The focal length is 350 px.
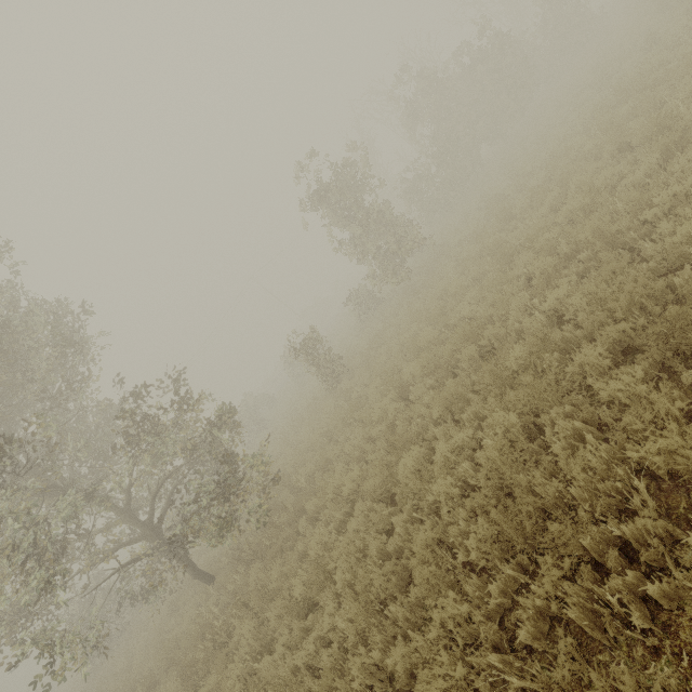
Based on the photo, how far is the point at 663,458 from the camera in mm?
2902

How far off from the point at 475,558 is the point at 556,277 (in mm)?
5477

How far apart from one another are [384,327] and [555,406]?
10.4m

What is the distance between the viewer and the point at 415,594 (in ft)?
15.0

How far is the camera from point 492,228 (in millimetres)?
11523

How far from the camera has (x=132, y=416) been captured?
8.80m

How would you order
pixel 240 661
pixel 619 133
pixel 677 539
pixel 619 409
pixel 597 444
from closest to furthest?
pixel 677 539
pixel 597 444
pixel 619 409
pixel 240 661
pixel 619 133

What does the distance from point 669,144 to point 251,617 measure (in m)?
11.9

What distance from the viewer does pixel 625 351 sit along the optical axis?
4.59 m

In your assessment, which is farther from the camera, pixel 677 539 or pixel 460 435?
pixel 460 435

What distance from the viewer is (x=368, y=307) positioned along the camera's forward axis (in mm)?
18922

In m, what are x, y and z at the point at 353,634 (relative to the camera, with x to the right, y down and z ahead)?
(0.10, 3.99, 4.80)

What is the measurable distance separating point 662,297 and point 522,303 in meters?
2.45

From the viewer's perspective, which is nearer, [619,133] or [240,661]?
[240,661]

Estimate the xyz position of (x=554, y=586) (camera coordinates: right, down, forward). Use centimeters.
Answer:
(186, 216, 310)

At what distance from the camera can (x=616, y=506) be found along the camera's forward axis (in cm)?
338

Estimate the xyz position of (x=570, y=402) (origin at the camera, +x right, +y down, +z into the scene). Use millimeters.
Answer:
(2958, 749, 4562)

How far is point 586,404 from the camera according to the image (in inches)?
161

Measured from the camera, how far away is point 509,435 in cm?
504

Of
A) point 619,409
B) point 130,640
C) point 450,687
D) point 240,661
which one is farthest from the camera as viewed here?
point 130,640

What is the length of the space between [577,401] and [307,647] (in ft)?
17.2

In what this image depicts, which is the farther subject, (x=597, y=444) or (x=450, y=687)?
(x=597, y=444)
